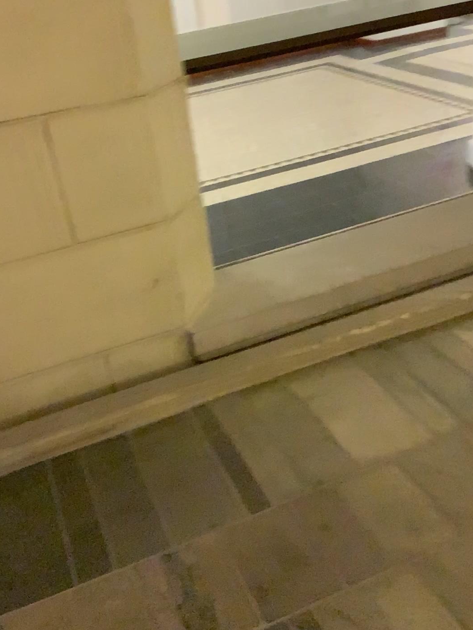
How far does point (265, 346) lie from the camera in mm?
2436

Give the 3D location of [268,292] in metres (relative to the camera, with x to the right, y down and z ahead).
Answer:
(0.12, -0.08, 2.57)

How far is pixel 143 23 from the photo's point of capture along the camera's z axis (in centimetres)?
197

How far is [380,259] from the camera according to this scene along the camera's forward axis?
8.89 feet

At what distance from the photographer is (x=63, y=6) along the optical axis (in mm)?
1868

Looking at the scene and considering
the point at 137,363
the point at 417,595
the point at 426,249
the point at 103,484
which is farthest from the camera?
the point at 426,249

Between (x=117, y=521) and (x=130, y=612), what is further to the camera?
(x=117, y=521)

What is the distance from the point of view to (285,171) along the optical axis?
4011 mm

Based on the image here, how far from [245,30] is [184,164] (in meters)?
0.89

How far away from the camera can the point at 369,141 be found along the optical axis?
433 centimetres

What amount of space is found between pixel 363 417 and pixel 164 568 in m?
0.74

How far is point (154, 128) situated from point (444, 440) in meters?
1.22

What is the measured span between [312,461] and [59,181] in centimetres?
108

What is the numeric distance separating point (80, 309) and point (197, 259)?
43 centimetres

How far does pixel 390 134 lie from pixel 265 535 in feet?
10.5

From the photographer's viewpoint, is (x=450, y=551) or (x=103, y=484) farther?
(x=103, y=484)

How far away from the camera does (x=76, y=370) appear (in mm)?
2386

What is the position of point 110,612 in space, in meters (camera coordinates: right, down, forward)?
(-0.28, 0.67, 1.66)

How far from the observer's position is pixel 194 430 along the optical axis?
7.18 feet

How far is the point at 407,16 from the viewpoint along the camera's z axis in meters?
2.81

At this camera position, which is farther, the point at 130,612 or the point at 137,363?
the point at 137,363

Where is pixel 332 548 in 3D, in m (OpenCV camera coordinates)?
(0.23, 0.55, 1.74)

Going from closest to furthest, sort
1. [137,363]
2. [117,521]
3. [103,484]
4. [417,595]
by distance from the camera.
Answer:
[417,595], [117,521], [103,484], [137,363]
